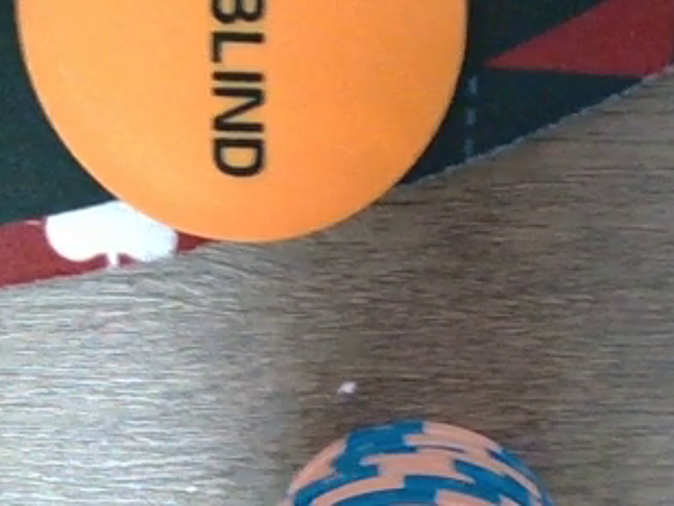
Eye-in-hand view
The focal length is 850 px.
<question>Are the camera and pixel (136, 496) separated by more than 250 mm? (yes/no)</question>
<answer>No.</answer>
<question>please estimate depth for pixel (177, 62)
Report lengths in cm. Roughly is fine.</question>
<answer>10</answer>
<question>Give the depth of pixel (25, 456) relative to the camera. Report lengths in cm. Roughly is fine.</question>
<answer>11</answer>
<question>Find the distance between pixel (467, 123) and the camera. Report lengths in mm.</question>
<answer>99</answer>
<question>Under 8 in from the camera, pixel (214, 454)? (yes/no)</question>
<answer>Yes.</answer>
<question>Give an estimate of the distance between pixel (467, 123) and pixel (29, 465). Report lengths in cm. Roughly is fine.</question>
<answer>7</answer>
